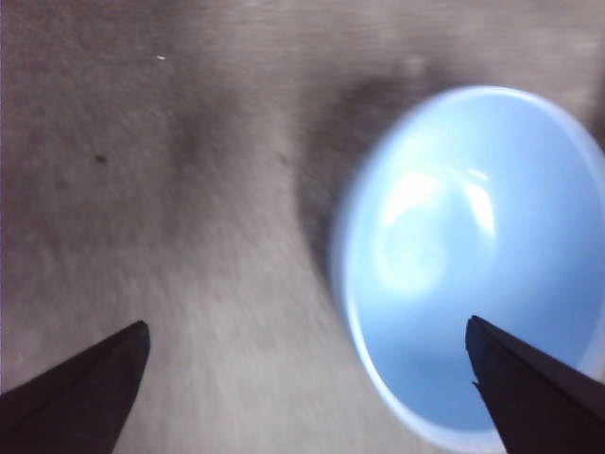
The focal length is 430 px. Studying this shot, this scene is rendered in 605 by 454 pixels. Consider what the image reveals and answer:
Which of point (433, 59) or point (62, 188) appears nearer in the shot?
point (62, 188)

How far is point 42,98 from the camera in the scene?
161mm

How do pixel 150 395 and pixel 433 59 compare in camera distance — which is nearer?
pixel 150 395

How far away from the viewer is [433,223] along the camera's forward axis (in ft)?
0.69

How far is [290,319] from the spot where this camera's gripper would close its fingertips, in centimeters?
7.5

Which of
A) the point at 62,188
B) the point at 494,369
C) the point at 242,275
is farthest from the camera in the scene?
the point at 242,275

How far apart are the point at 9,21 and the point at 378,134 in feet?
0.51

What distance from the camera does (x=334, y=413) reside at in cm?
20.5

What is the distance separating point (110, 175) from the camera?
6.68 inches

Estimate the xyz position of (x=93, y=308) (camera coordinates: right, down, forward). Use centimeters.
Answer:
(-8.5, 3.2, 16.9)

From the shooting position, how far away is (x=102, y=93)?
0.551 ft

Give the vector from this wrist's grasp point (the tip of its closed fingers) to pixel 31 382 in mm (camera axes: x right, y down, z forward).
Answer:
(-58, 2, -35)

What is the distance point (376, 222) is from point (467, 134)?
0.182 ft

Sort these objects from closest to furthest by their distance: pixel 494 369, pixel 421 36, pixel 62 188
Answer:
pixel 494 369
pixel 62 188
pixel 421 36

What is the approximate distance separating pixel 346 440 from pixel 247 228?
113 mm

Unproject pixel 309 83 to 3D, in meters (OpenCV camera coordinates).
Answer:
(0.000, -0.066, 0.196)

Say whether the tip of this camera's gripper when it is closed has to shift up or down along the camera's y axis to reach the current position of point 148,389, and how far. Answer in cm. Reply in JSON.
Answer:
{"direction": "down", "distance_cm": 3.7}

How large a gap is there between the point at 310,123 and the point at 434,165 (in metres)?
0.06

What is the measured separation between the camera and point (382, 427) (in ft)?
0.70

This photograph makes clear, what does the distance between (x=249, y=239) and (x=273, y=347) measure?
0.05 metres

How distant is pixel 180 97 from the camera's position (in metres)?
0.18

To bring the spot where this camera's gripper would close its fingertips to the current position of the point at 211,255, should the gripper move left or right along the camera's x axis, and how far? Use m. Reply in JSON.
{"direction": "left", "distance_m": 0.043}

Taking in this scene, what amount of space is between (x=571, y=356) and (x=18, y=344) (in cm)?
23.0

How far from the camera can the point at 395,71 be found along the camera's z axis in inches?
8.30

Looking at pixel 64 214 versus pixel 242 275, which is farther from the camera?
pixel 242 275

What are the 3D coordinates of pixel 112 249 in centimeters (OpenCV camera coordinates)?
(-7.8, 0.9, 17.1)

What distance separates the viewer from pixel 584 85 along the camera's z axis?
253mm
